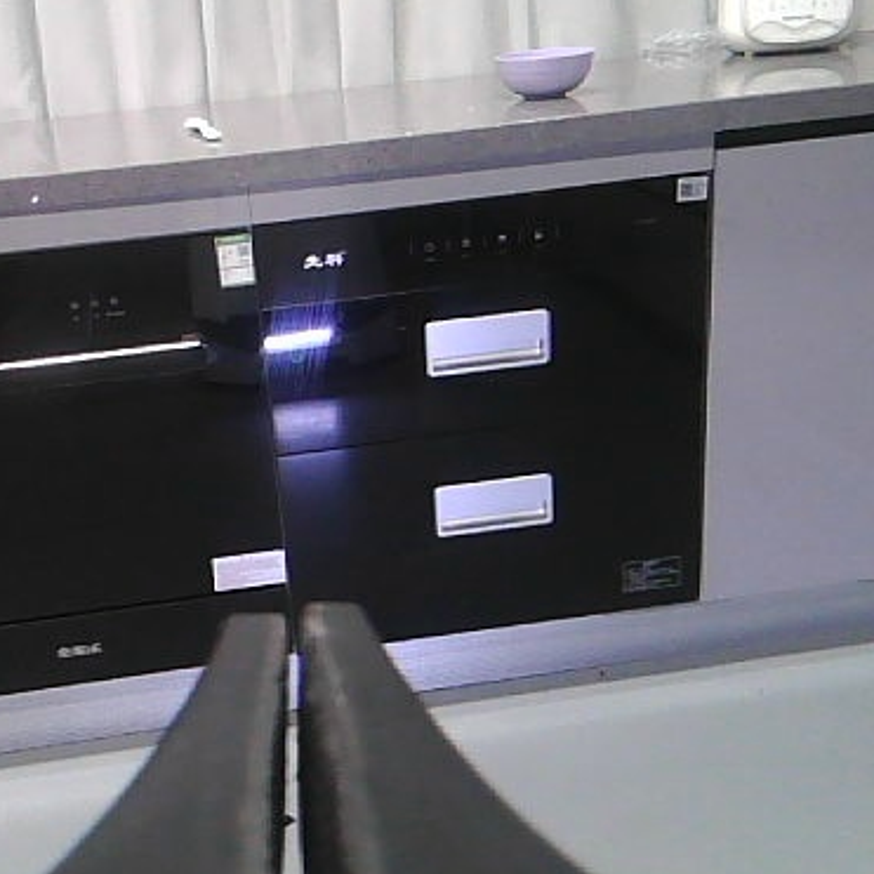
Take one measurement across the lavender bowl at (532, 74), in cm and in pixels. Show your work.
Real size ≈ 11.8 cm
Edges: (498, 74), (587, 74)
Size in pixels = 587 - 498 = 89 px
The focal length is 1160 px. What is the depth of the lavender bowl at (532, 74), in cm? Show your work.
Distance from the camera = focal length · real size / size in pixels = 1160 · 11.8 / 89 = 153.8 cm
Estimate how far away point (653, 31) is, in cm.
204.7
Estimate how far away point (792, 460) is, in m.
1.633
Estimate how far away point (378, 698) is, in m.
0.096
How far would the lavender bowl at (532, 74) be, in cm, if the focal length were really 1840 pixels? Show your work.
Distance from the camera = focal length · real size / size in pixels = 1840 · 11.8 / 89 = 244.0 cm
